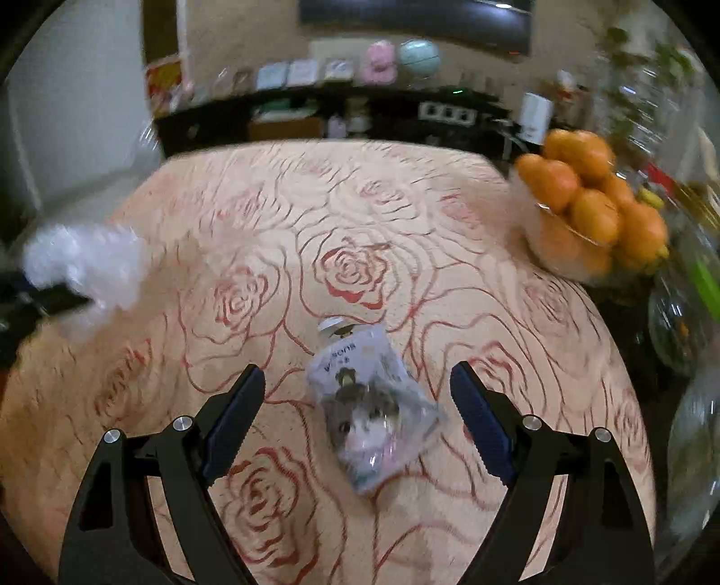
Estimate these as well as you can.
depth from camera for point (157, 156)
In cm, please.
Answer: about 127.2cm
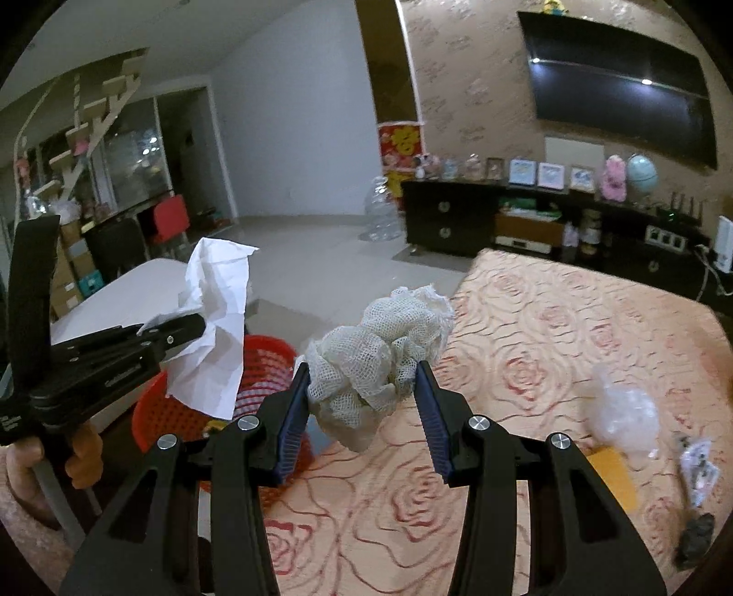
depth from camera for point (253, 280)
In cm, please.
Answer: about 171.8cm
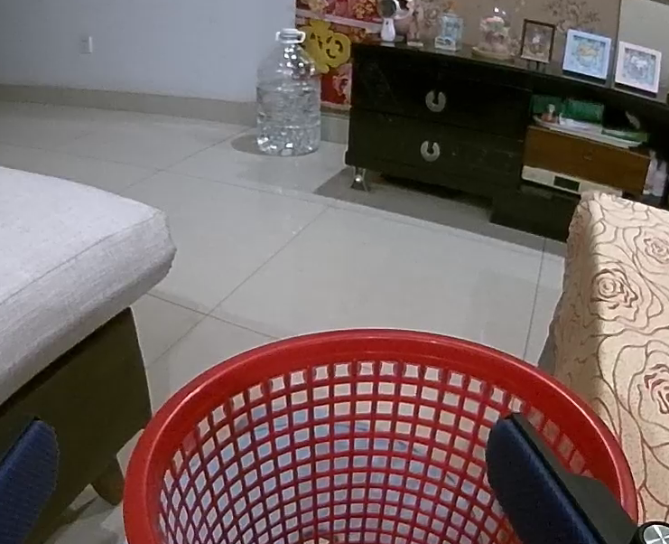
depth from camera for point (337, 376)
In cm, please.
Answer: about 31.2cm
